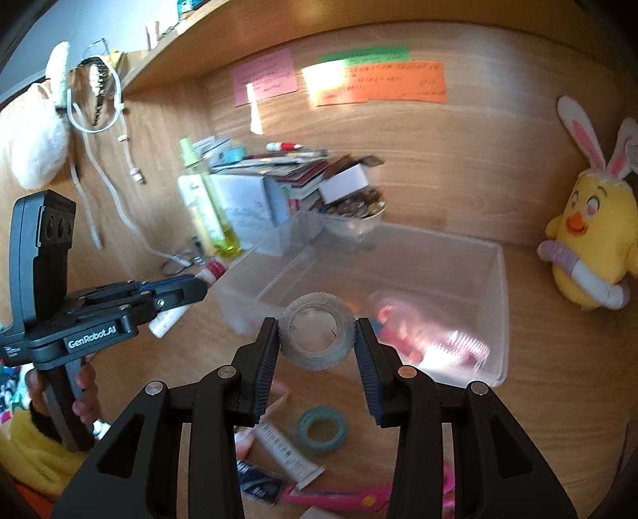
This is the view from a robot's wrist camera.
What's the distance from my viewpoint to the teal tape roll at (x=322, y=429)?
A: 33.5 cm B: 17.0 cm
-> B: 17.0 cm
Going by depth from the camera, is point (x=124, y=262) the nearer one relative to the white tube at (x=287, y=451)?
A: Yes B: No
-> B: No
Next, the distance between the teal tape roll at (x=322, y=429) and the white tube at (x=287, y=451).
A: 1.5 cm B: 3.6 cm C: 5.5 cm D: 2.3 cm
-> B: 3.6 cm
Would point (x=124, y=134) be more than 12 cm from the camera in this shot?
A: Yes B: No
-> A: Yes
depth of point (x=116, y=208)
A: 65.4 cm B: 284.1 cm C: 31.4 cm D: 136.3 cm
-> C: 31.4 cm
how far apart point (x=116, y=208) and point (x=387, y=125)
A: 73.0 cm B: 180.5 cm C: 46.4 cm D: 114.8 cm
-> C: 46.4 cm
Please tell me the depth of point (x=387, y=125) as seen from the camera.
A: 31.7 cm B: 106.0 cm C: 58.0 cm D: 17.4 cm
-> A: 31.7 cm
